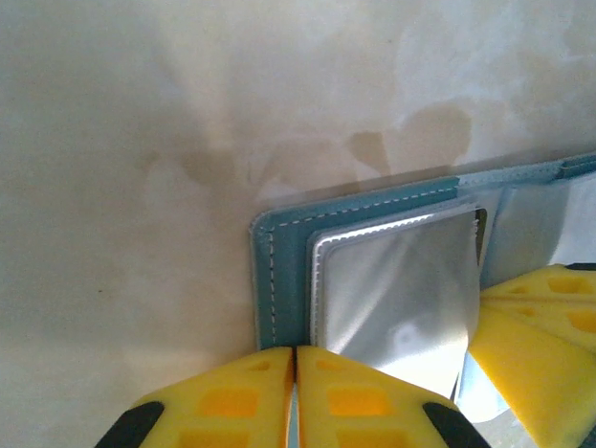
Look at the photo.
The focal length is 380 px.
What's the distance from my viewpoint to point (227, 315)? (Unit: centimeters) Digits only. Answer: 8.2
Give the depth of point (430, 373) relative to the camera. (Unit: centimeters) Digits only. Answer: 11.5
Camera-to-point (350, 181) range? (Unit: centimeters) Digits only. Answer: 8.6
